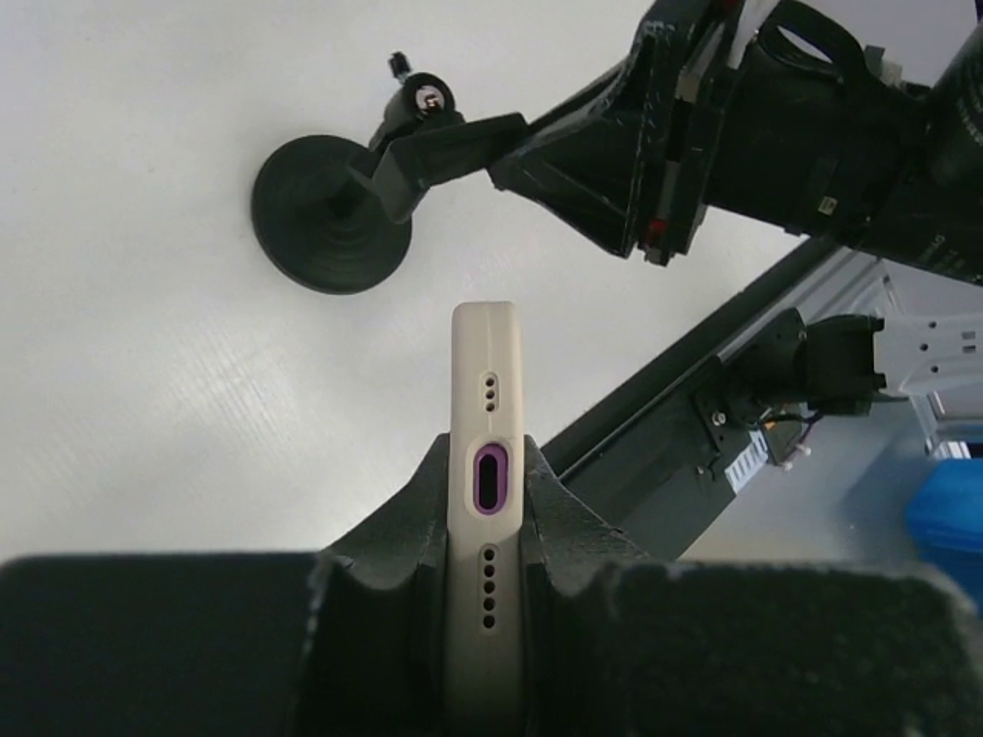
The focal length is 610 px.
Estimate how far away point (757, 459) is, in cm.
63.1
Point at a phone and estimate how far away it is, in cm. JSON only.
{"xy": [483, 622], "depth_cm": 8.9}
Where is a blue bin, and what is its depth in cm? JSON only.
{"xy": [946, 507], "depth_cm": 74.2}
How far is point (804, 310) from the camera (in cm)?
69.7
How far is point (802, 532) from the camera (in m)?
0.663
